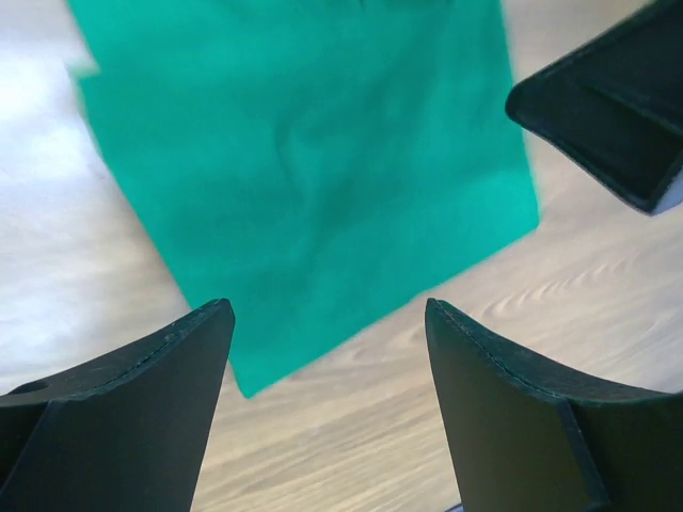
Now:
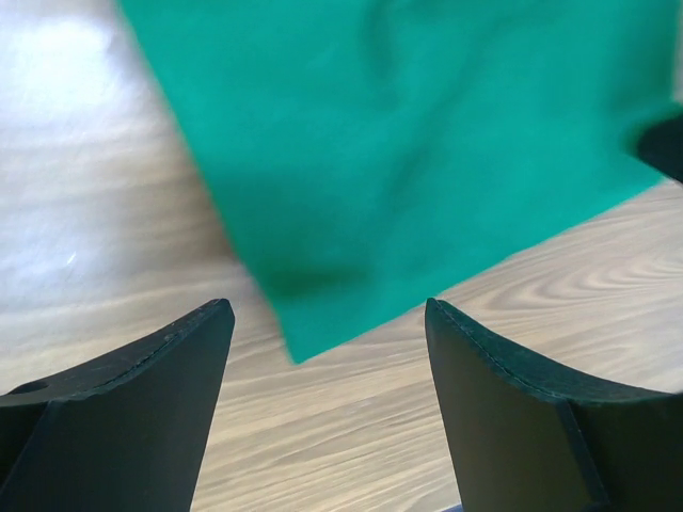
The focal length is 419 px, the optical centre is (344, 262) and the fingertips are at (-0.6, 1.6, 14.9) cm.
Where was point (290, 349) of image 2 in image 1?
[241, 389]
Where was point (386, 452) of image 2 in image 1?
[341, 476]
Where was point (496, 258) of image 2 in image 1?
[405, 299]
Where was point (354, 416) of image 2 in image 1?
[308, 444]
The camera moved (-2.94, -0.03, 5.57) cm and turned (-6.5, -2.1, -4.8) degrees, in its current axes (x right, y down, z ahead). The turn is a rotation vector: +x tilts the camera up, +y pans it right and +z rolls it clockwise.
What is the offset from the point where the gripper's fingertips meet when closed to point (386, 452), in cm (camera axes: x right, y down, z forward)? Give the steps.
Match in image 1: (341, 476)
Lens distortion: small
Without the rotation = (341, 476) rotated by (6.5, 2.1, 4.8) degrees = (341, 419)
Disparity in x = 341 - 386 = -45 px
Pixels from centre = 341 - 344 = -3 px
Depth = (focal length × move right - pixels from centre × move ahead) / disparity = (419 × (-2.94) - (-3) × 5.57) / (-45) = (-1231.86 - (-16.71)) / (-45) = -1215.15 / (-45) = 27.0 cm
Right of the camera ≈ 2.7 cm
Down from the camera ≈ 12.4 cm
From the fingertips = (right, down, depth) - fingertips = (2.7, 12.4, 27.0) - (-0.6, 1.6, 14.9) = (3.3, 10.8, 12.1) cm
Between the fingers? no
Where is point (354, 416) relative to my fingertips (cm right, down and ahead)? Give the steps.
Match in image 1: (308, 444)
Lens distortion: small
Without the rotation = (308, 444) rotated by (6.5, 2.1, 4.8) degrees = (312, 387)
Disparity in x = 312 - 354 = -42 px
Pixels from centre = 312 - 344 = -32 px
Depth = (focal length × move right - pixels from centre × move ahead) / disparity = (419 × (-2.94) - (-32) × 5.57) / (-42) = (-1231.86 - (-178.24)) / (-42) = -1053.62 / (-42) = 25.1 cm
Right of the camera = (x - centre x) × depth / focal length = (354 - 344) × 25.1 / 419 = 0.6 cm
Down from the camera = (y - centre y) × depth / focal length = (416 - 262) × 25.1 / 419 = 9.2 cm
From the fingertips = (right, down, depth) - fingertips = (0.6, 9.2, 25.1) - (-0.6, 1.6, 14.9) = (1.2, 7.6, 10.2) cm
Between the fingers? no
